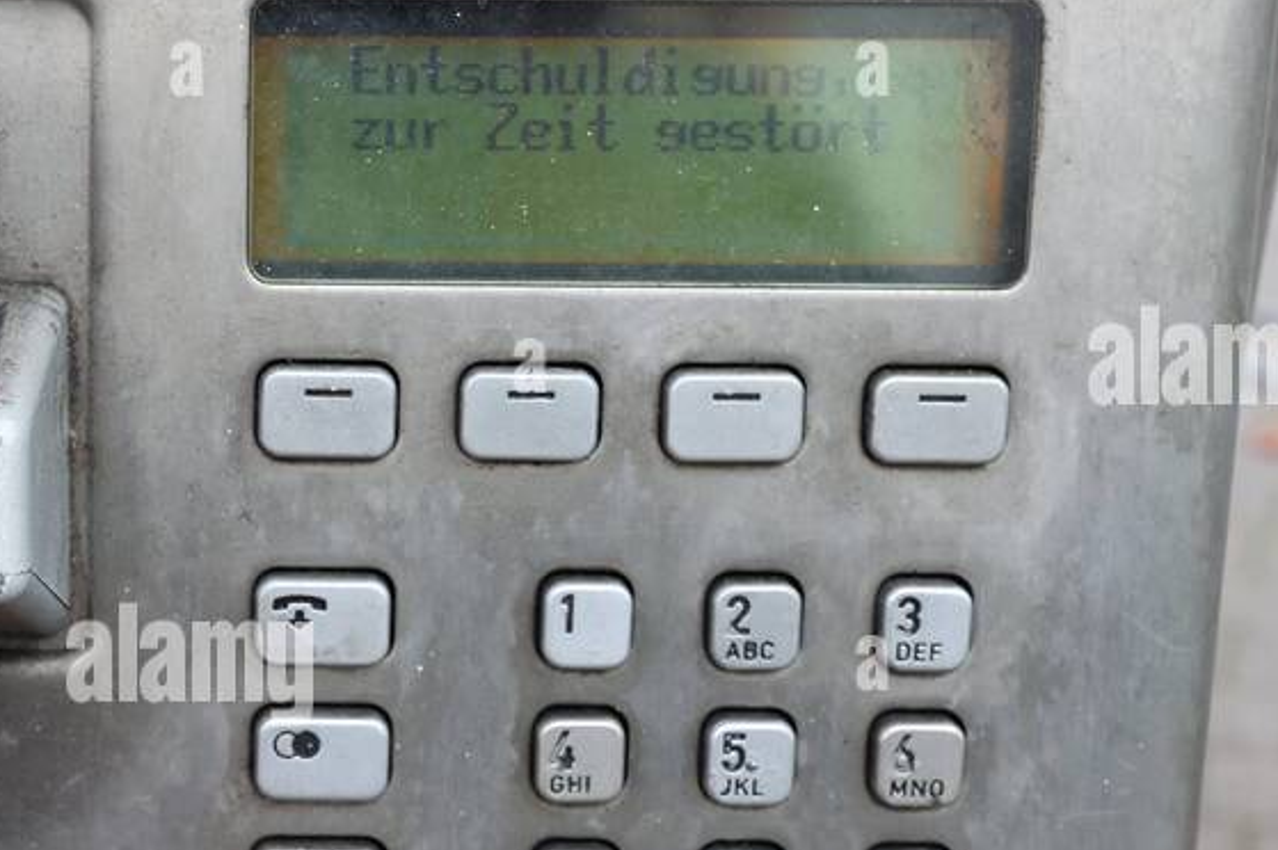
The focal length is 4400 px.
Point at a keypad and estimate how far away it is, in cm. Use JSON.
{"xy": [616, 748], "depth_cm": 63.3}
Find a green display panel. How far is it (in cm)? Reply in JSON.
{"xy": [639, 138], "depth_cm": 61.9}
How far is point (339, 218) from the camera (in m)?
0.620
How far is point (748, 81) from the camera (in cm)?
61.6
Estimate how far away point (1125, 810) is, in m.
0.640
